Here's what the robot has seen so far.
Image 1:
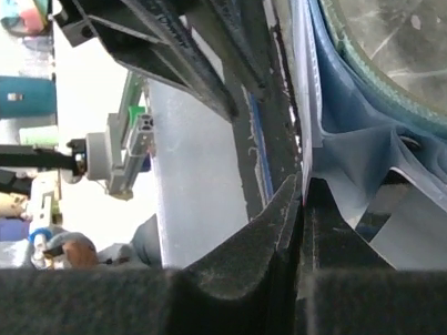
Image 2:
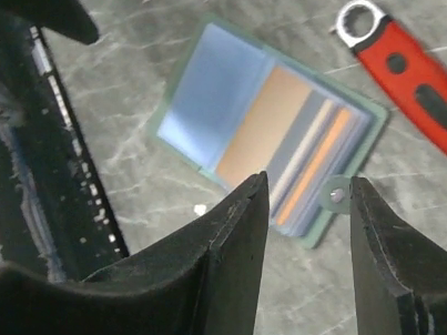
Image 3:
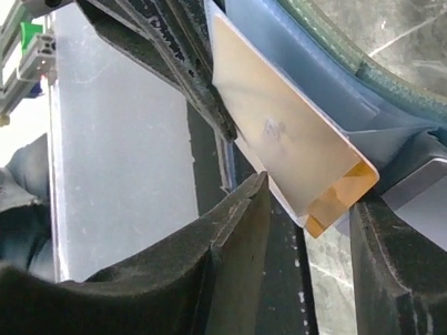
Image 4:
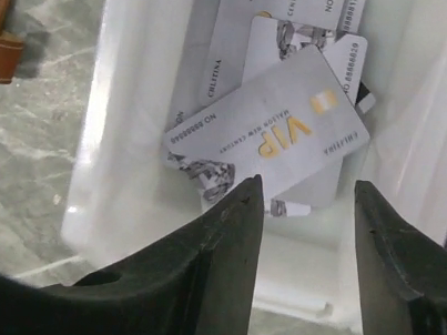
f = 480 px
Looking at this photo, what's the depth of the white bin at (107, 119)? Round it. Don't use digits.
seven inches

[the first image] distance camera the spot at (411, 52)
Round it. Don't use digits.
nine inches

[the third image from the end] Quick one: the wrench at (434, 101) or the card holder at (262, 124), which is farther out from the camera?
the card holder

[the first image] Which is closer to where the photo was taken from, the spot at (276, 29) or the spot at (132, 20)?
the spot at (132, 20)

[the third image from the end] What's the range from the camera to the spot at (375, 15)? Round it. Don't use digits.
eleven inches

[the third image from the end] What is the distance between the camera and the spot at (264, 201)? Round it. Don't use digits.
six inches

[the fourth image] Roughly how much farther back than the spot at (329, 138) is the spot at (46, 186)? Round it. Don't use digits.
two inches

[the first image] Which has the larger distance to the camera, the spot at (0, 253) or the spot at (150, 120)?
the spot at (0, 253)

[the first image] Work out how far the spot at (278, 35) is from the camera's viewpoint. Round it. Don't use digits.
fourteen inches

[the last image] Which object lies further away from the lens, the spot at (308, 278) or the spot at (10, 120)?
the spot at (10, 120)

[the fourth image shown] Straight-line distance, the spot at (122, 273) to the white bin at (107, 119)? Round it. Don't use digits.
four inches

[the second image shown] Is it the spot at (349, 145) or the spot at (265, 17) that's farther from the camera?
the spot at (265, 17)

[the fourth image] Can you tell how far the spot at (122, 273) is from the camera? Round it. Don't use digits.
three inches

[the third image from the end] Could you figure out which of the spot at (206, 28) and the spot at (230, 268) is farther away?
the spot at (206, 28)

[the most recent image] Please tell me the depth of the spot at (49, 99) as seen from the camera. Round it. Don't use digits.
ten inches

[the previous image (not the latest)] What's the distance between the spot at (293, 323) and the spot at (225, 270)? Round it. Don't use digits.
ten inches

